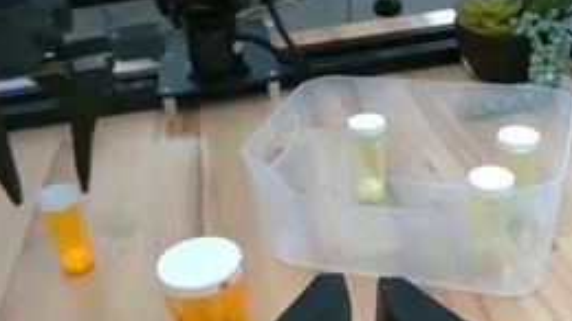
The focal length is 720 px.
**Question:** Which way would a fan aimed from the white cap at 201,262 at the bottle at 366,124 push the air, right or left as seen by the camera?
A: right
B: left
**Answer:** A: right

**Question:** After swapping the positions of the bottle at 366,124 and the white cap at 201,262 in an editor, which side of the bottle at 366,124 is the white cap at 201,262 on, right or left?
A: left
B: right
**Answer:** B: right

